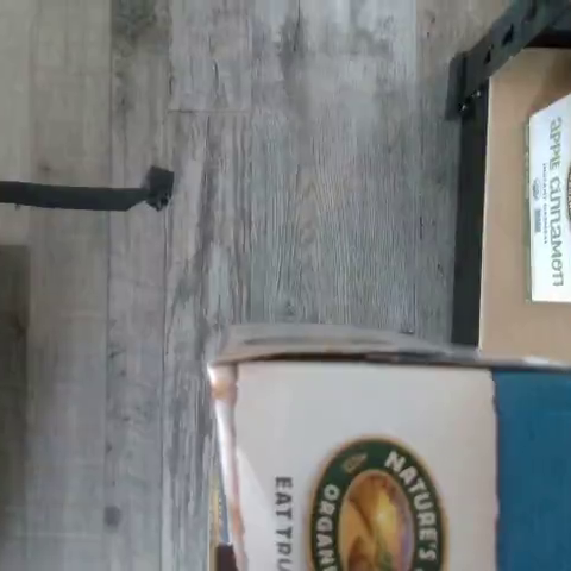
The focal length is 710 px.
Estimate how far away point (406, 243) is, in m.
0.575
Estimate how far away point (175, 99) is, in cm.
58.6
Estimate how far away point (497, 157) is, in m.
0.493
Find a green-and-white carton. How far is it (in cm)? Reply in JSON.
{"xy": [557, 130], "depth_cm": 43.8}
